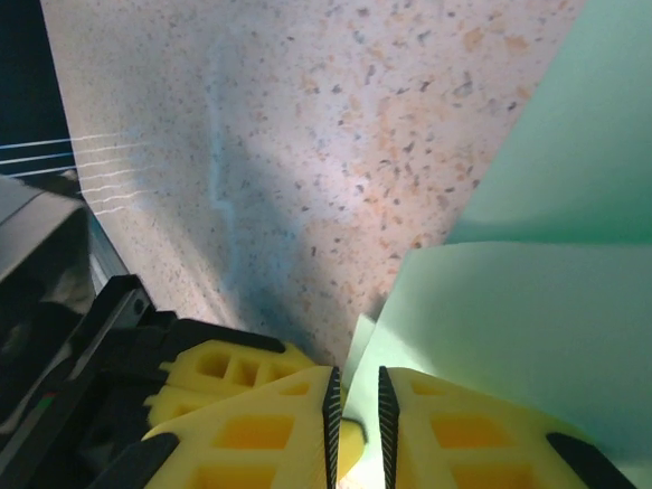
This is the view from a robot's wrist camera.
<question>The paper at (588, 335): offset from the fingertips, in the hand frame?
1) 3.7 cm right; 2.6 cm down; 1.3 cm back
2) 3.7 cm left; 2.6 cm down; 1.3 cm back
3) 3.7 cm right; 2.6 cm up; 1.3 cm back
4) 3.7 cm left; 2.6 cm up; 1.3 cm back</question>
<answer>3</answer>
